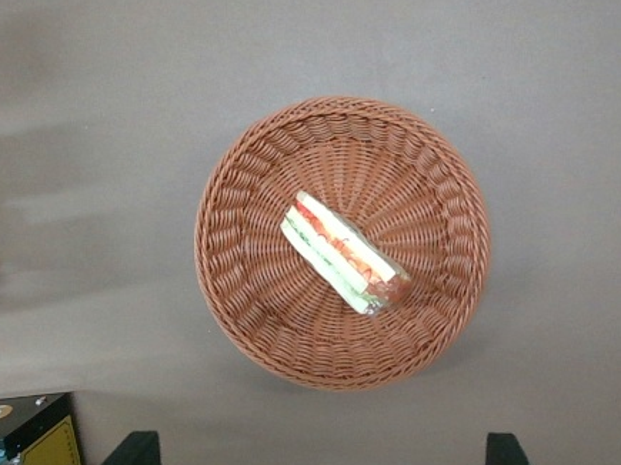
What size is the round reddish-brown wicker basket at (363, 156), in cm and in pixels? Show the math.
Real size ≈ 29.1 cm
Opposite edges: (238, 139), (446, 347)
Size in the image = √((446 - 238)² + (347 - 139)²) = 294 px
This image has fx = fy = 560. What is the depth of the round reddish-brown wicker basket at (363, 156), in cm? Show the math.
Distance from the camera = focal length · real size / size in the image = 560 · 29.1 / 294 = 55.4 cm
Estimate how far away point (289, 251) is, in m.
0.592
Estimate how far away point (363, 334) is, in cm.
60.3
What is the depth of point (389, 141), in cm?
56.1
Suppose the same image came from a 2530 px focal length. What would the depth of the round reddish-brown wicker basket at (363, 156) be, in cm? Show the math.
Distance from the camera = focal length · real size / size in the image = 2530 · 29.1 / 294 = 250.4 cm
